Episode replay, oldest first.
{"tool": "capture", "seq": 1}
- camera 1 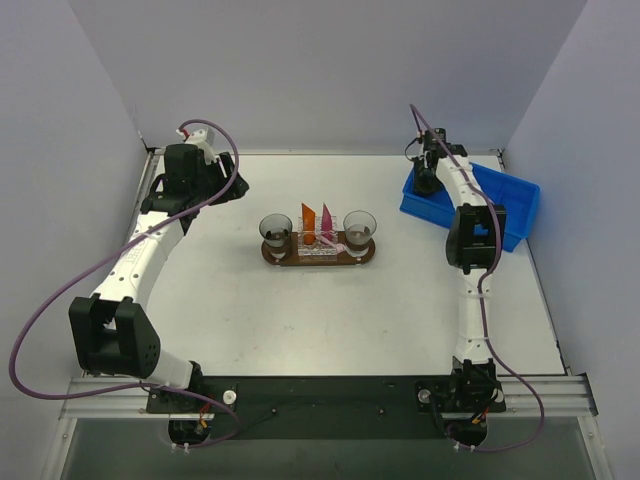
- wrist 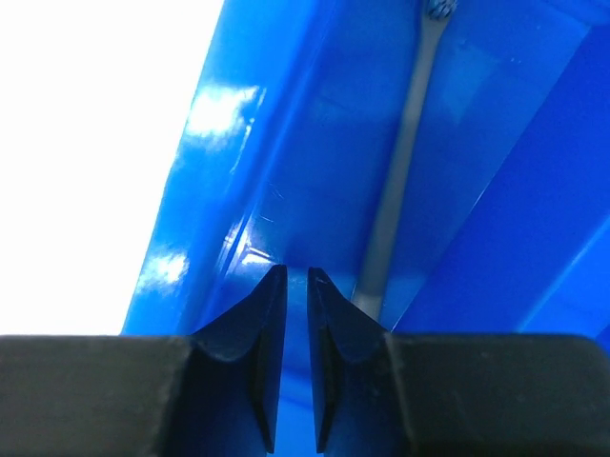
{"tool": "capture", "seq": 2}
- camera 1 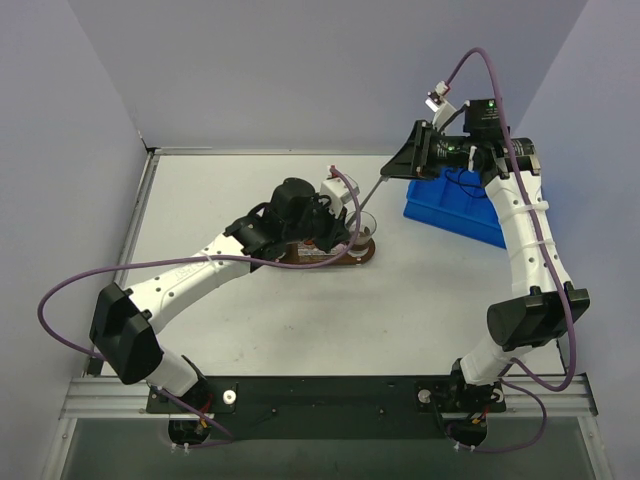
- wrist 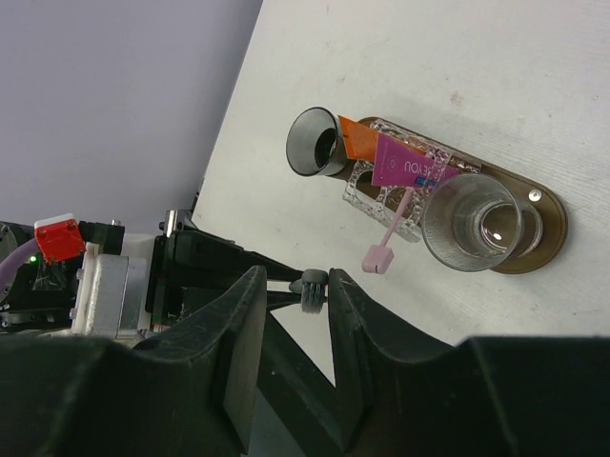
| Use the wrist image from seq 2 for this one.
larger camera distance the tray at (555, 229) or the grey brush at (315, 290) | tray |
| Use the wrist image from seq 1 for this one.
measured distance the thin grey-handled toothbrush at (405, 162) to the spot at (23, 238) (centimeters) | 16.4 |
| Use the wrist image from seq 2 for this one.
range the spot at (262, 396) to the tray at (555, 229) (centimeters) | 55.3 |
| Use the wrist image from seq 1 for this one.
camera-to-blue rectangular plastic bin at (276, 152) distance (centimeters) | 13.5 |
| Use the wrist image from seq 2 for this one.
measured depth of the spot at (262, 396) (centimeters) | 68.8 |
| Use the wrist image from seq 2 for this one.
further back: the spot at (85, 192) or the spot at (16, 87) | spot at (85, 192) |
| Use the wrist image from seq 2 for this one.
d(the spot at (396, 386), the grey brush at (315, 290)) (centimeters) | 10.0 |
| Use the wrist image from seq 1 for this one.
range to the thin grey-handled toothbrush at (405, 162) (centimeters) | 13.7 |
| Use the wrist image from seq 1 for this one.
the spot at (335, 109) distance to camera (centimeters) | 13.3 |
